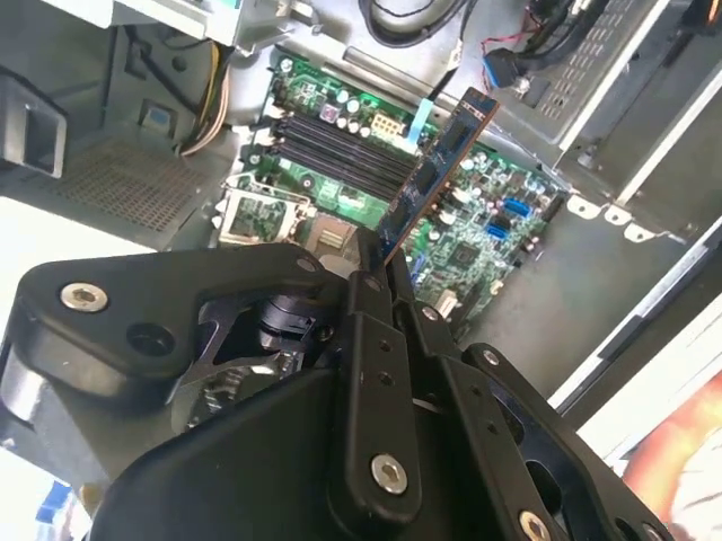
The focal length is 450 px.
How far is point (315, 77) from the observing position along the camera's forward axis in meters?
0.310

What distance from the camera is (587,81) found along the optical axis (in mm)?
208

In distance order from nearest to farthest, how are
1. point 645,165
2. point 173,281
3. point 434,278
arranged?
point 173,281 < point 645,165 < point 434,278

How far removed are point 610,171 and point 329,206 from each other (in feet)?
0.693

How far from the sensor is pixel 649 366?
24.0 cm

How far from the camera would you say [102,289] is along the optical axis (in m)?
0.072

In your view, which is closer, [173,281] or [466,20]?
[173,281]

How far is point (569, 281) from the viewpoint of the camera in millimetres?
324

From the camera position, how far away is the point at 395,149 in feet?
1.101

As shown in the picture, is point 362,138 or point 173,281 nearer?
point 173,281

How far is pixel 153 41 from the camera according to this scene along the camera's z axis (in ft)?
1.003

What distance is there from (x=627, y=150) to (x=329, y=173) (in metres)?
0.215

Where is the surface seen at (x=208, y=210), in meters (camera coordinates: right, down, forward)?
(-0.108, -0.042, 0.315)

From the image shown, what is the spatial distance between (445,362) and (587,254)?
265mm

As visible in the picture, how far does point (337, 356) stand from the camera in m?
0.094

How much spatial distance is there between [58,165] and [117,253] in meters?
0.047

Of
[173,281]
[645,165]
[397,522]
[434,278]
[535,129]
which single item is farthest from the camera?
[434,278]

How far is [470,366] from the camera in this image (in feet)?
0.324

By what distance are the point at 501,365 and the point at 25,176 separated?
24.5cm

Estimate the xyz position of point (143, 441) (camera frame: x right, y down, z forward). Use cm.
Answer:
(-3.1, 2.5, 6.4)

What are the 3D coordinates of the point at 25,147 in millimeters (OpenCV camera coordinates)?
(-147, -54, 194)

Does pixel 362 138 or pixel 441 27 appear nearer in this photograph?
pixel 441 27

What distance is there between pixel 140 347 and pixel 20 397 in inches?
0.83
